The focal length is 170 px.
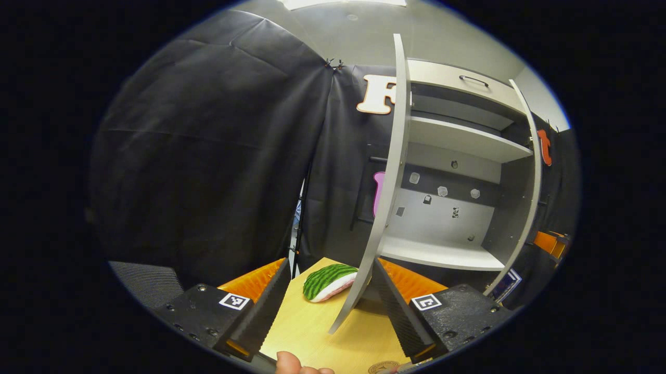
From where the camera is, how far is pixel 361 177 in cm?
82.8

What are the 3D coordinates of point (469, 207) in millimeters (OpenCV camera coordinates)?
(584, 87, 528)

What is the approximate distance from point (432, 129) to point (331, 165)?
1.788 ft

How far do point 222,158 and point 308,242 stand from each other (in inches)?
25.74

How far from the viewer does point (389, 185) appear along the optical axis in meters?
0.183

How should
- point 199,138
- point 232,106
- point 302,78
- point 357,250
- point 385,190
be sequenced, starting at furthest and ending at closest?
point 357,250
point 302,78
point 232,106
point 199,138
point 385,190

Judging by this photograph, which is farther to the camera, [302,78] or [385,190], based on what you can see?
[302,78]

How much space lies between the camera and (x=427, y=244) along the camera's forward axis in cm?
51.0

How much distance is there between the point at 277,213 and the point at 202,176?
0.402 m

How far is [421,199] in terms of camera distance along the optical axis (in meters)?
0.633

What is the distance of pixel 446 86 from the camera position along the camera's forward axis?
13.46 inches

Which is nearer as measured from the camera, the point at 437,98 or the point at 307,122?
the point at 437,98

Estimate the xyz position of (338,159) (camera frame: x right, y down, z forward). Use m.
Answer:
(0.032, -0.180, 0.854)

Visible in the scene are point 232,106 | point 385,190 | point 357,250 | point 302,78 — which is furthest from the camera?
point 357,250

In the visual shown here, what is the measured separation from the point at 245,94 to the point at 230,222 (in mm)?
531

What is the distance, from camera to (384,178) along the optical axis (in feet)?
0.606

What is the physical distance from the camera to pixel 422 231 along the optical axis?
0.614m

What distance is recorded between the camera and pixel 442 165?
59.3 cm

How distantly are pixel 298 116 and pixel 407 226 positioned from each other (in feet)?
2.450

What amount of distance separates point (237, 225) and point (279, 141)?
41.9cm

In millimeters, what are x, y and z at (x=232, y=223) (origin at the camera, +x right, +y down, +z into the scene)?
(-367, 140, 521)

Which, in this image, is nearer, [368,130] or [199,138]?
[199,138]

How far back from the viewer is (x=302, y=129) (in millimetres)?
758
